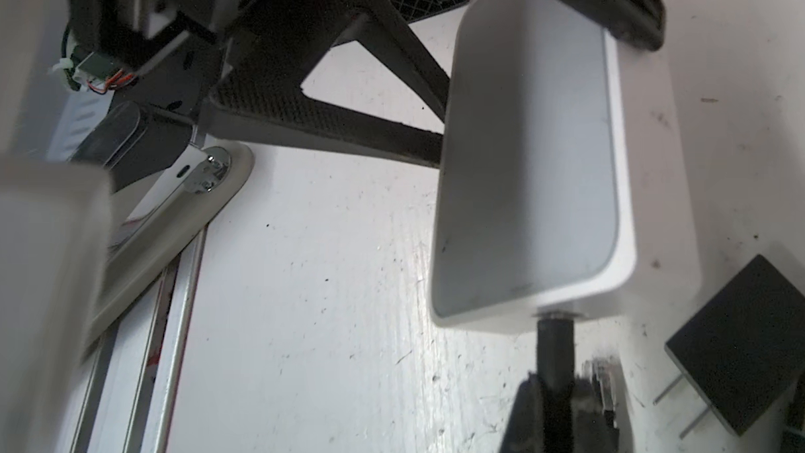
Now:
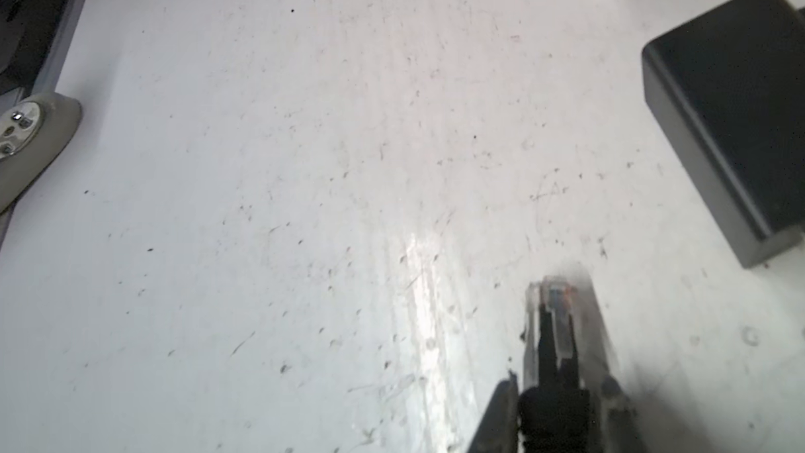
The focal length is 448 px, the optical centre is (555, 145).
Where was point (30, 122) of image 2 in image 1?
[221, 164]
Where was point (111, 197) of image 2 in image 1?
[289, 234]
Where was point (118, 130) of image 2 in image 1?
[287, 180]
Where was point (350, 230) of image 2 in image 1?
hidden
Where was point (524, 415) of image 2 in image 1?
moved
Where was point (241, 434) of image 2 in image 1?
[407, 416]
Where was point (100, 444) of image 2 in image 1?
[307, 410]
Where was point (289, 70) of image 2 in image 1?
hidden
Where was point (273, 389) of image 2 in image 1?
[428, 390]
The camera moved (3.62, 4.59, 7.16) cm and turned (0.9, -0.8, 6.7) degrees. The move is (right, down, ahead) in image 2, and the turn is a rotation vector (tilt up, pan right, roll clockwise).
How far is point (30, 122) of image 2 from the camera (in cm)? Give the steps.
Same point in image 1: (221, 164)
Lens distortion: small
With the camera's turn undone = (221, 164) rotated by (-0.9, 0.8, -6.7) degrees = (235, 209)
Disparity in x = 235 - 30 = 205 px
Pixels from centre = 235 - 555 = -320 px
Depth = (focal length * move right - pixels from centre * move ahead) / disparity = (448 * 3.62 - (-320) * 7.16) / 205 = (1621.76 - (-2291.2)) / 205 = 3912.96 / 205 = 19.1 cm
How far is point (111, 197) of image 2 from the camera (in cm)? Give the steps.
Same point in image 1: (289, 234)
Lens distortion: small
With the camera's turn undone = (289, 234) rotated by (-0.9, 0.8, -6.7) degrees = (309, 271)
Disparity in x = 309 - 111 = 198 px
Pixels from centre = 309 - 555 = -246 px
Depth = (focal length * move right - pixels from centre * move ahead) / disparity = (448 * 3.62 - (-246) * 7.16) / 198 = (1621.76 - (-1761.36)) / 198 = 3383.12 / 198 = 17.1 cm
